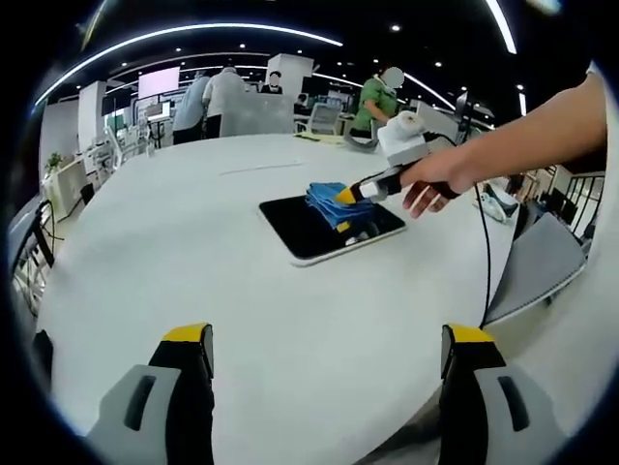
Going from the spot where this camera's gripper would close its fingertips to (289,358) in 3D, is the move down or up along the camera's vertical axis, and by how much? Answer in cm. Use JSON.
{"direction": "down", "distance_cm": 5.7}

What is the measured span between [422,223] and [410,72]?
20.453ft

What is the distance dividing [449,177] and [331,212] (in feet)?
0.655

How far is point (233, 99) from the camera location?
3.086ft

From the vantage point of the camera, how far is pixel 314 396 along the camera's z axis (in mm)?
130

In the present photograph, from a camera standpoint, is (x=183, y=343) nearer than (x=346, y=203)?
Yes

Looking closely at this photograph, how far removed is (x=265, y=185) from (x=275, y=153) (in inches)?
12.00

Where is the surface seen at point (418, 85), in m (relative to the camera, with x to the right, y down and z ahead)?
(2.891, -4.433, 4.287)

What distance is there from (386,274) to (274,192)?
0.280 meters

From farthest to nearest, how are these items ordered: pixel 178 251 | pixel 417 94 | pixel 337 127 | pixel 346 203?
pixel 417 94 → pixel 337 127 → pixel 346 203 → pixel 178 251

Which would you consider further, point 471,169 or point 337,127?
point 337,127

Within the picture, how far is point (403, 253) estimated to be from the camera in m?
0.302

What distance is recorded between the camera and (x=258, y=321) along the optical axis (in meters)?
0.182

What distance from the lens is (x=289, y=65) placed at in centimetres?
431.5

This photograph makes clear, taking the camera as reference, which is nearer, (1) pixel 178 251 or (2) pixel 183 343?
(2) pixel 183 343

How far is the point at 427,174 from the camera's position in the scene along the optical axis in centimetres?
24.9

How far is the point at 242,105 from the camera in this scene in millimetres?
981

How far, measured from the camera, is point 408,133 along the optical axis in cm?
24.2

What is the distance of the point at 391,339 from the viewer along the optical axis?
0.596 ft

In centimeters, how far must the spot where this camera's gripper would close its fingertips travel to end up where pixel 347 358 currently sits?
7.7

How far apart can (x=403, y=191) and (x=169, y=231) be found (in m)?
0.569

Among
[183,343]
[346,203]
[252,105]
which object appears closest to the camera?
[183,343]

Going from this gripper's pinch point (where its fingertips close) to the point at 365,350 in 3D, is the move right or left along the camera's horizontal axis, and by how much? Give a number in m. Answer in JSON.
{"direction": "right", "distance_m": 0.045}

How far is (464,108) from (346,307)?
2392 millimetres

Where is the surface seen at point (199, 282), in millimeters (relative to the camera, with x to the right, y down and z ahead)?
(-140, 53, 205)

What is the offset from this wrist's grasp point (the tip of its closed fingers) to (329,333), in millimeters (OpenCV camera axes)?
(12, 43, 58)

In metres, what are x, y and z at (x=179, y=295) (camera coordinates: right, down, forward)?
(-0.158, 0.066, 0.184)
